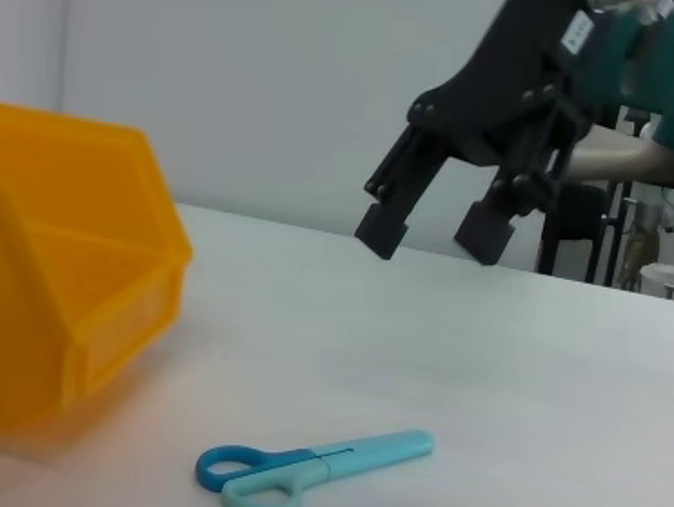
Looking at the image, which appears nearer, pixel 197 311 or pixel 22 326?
pixel 22 326

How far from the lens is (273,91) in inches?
33.55

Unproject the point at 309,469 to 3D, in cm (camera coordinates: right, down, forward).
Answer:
(-1.2, 9.4, 48.3)

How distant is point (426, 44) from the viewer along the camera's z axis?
0.822m

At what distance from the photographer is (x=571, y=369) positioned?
660 mm

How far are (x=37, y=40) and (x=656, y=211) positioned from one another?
5.834 ft

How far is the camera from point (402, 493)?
49.2 cm

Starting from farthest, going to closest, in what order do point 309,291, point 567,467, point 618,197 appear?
point 618,197 → point 309,291 → point 567,467

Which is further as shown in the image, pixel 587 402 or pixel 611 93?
pixel 611 93

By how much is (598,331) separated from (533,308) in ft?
0.153

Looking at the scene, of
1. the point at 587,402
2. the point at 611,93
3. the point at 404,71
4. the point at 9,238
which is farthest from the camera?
the point at 611,93

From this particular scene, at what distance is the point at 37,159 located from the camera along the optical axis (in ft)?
1.849

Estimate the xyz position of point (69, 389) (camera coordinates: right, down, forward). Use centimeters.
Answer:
(-11.1, 5.7, 45.9)

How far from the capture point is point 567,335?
71.7 centimetres

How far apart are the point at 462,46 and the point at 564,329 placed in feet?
0.750

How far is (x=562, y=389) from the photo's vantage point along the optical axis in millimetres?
631

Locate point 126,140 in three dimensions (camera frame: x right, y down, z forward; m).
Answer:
(-0.107, -0.057, 0.553)

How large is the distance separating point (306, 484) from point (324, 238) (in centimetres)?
37.8

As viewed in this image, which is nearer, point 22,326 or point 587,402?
point 22,326

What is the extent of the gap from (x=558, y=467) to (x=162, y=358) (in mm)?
209

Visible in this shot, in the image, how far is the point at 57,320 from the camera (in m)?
0.444

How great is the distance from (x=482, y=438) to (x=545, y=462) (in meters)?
0.032

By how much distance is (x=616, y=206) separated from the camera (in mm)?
2532
